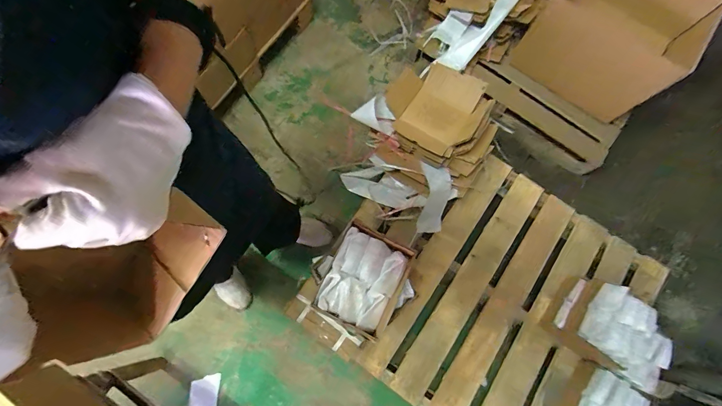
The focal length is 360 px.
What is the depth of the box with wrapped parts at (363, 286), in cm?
70.4
